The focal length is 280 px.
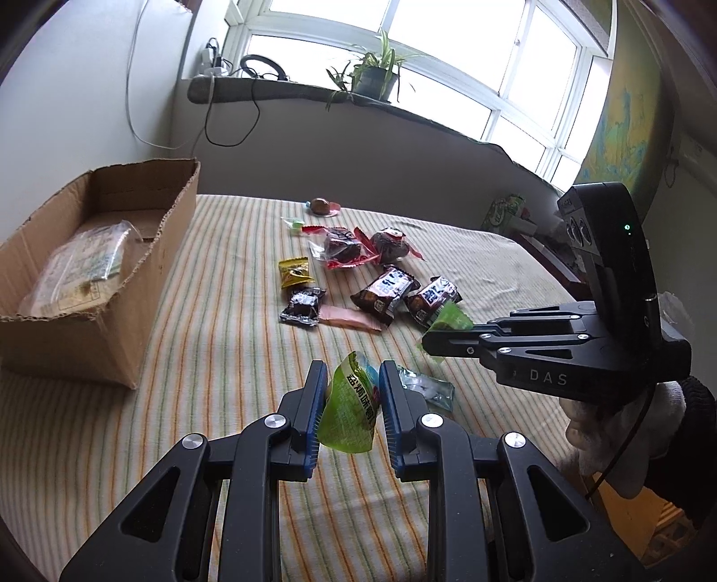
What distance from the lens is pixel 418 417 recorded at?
3.09 inches

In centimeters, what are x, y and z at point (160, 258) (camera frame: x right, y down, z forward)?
(-12.8, -2.6, 14.9)

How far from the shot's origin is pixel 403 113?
0.648m

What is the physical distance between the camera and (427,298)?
0.788ft

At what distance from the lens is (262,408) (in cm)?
13.8

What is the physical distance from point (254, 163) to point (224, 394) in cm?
68.1

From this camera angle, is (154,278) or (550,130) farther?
(550,130)

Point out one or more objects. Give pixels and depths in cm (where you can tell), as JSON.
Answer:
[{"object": "small black sachet", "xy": [304, 305], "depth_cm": 20.3}, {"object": "small clear green candy wrapper", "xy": [426, 387]}, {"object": "yellow sachet", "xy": [295, 272], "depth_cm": 22.9}, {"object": "open cardboard box", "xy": [148, 278], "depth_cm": 12.8}, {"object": "pink sachet", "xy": [350, 319], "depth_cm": 21.1}, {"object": "green snack packet", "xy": [350, 410], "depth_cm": 9.4}]

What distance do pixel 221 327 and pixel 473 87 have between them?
189.3 centimetres

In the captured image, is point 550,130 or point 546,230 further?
point 550,130

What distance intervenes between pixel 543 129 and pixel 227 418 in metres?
2.455

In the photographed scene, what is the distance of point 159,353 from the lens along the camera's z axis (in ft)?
0.459

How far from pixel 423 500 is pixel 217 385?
0.433 ft

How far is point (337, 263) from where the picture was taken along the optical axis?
0.239 metres

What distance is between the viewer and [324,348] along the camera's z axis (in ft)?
0.606

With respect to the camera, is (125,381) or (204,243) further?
(204,243)

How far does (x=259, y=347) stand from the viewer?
16.9 cm

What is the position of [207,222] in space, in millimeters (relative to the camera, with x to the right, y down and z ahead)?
(-165, -85, 273)
